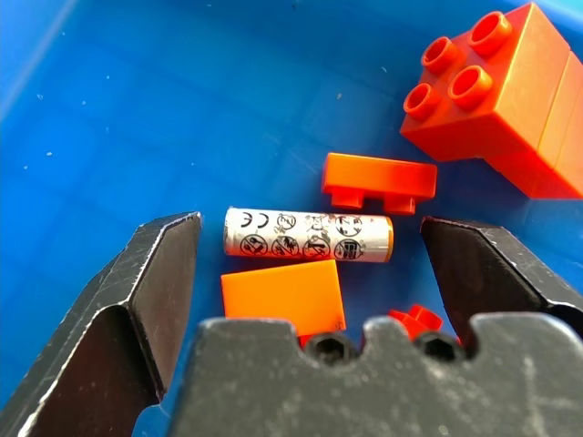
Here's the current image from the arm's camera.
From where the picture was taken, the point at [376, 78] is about 12.2 cm away.
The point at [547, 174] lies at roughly 9.5 cm from the camera.
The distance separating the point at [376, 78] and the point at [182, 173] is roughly 7.2 cm.
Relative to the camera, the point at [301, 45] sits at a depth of 12.3 cm.
